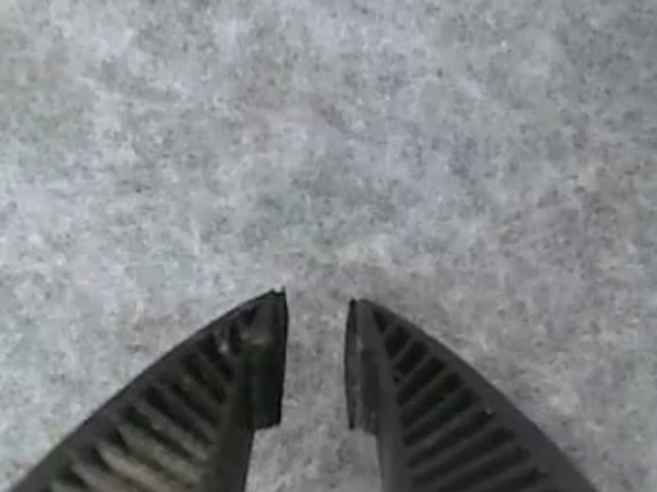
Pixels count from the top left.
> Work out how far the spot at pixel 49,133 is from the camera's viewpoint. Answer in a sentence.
Along the camera's viewing axis, the spot at pixel 49,133 is 0.139 metres out.
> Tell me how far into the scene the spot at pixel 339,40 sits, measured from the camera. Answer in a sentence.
The spot at pixel 339,40 appears at a camera distance of 0.141 metres.
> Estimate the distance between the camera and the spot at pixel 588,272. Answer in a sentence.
The depth of the spot at pixel 588,272 is 0.141 metres.
